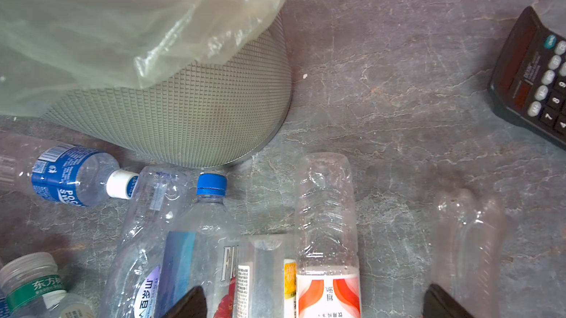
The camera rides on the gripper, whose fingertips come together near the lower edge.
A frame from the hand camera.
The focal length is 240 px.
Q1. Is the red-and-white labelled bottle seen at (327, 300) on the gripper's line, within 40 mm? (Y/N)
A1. N

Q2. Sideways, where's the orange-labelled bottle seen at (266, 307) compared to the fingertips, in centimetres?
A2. left: 4

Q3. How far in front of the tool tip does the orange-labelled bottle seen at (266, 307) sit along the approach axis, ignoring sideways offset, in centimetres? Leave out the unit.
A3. 8

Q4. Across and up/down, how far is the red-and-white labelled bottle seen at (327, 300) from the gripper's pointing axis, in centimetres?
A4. right: 1 and down: 10

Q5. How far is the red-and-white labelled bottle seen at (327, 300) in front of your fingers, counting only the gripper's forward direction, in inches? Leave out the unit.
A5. 3

